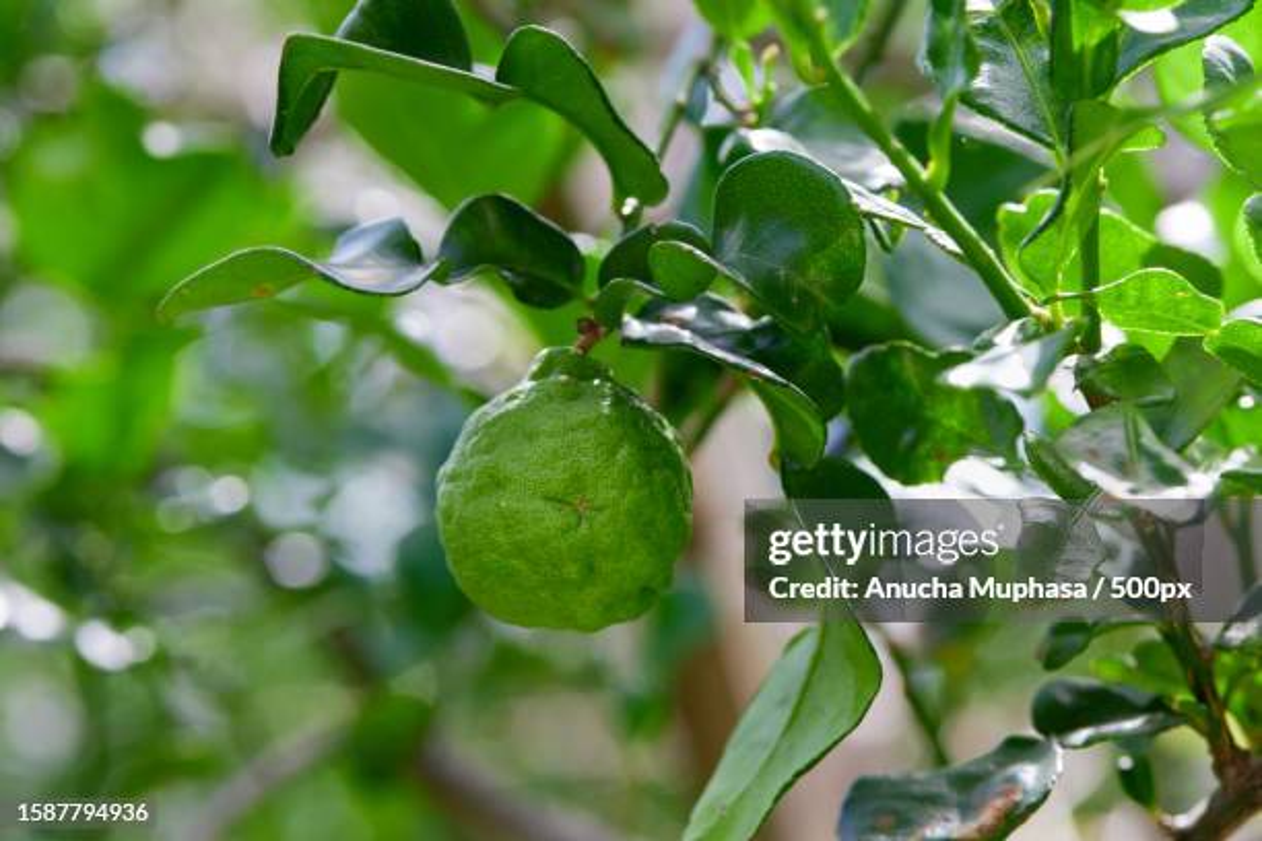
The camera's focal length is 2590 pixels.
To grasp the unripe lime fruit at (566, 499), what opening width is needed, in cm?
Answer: I'd put it at 5.0 centimeters.
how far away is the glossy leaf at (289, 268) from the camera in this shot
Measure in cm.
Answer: The glossy leaf at (289, 268) sits about 49.3 centimeters away.
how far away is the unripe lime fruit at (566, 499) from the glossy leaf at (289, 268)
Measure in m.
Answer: Approximately 0.070 meters.
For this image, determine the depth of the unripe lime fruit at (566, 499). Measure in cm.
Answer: The unripe lime fruit at (566, 499) sits about 50.8 centimeters away.
